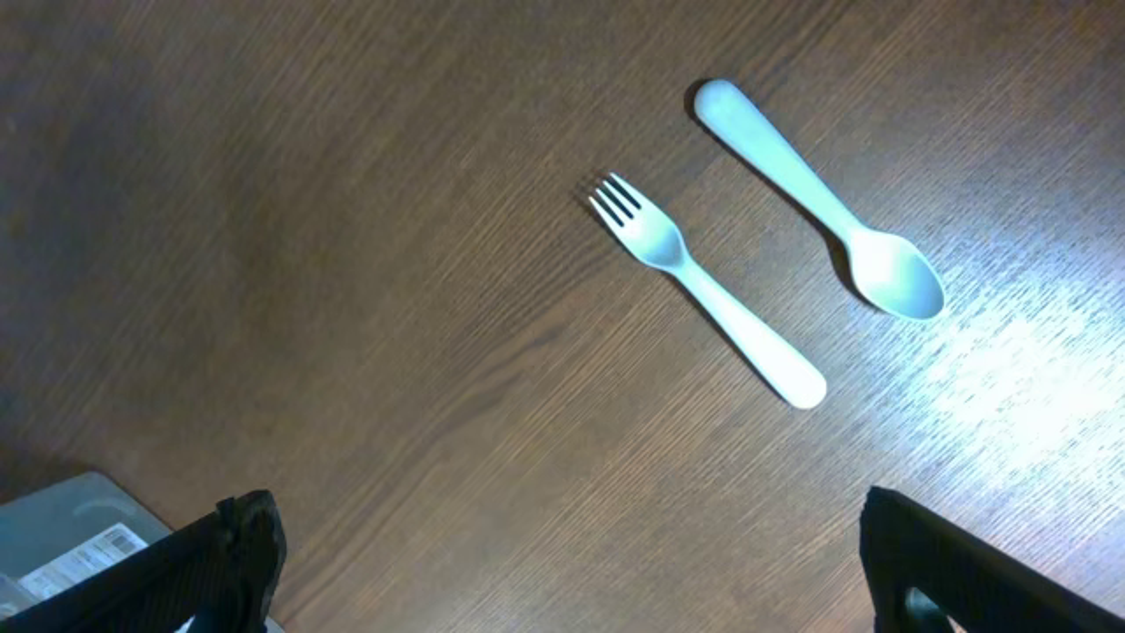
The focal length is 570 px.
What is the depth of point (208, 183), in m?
0.312
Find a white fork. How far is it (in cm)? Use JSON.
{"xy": [645, 231], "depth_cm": 29.2}
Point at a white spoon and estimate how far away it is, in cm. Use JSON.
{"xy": [897, 280], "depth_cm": 28.3}
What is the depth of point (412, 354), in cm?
31.7
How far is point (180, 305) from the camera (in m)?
0.324
